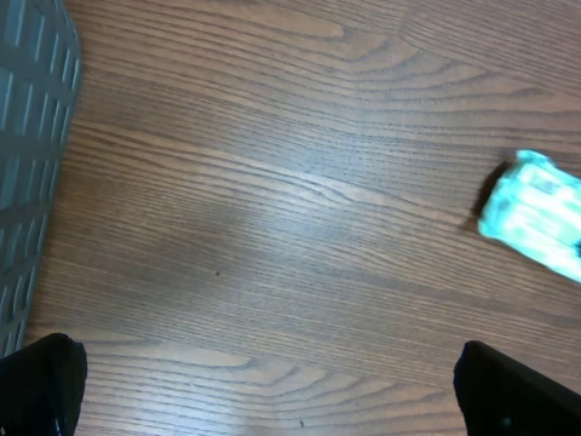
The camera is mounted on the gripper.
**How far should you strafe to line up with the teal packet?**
9.3 inches to the right

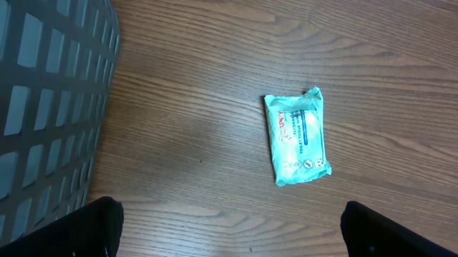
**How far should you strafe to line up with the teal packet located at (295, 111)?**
3.4 inches to the right

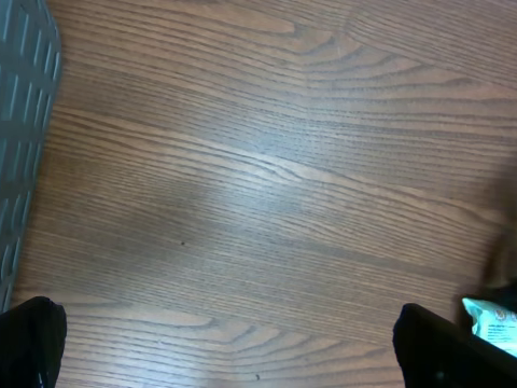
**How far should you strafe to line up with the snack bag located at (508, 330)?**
10.9 inches to the right

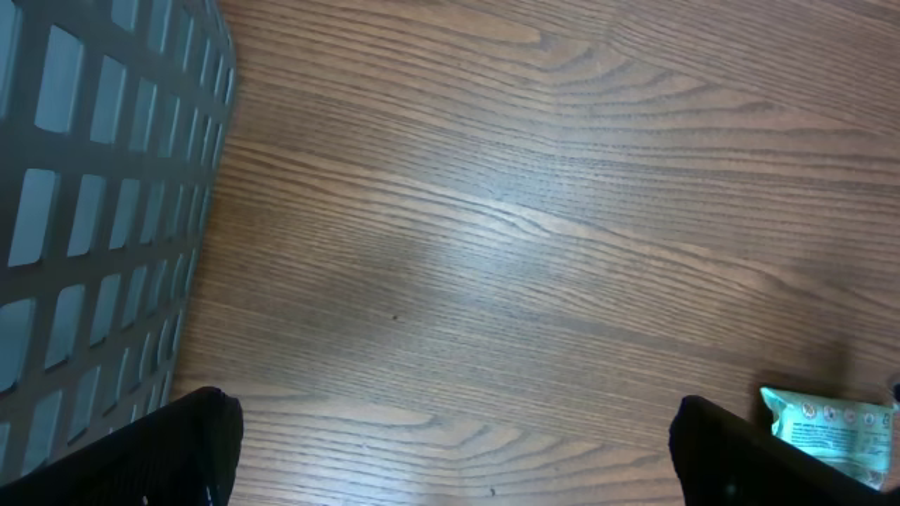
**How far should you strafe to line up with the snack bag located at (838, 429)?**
12.0 inches to the right

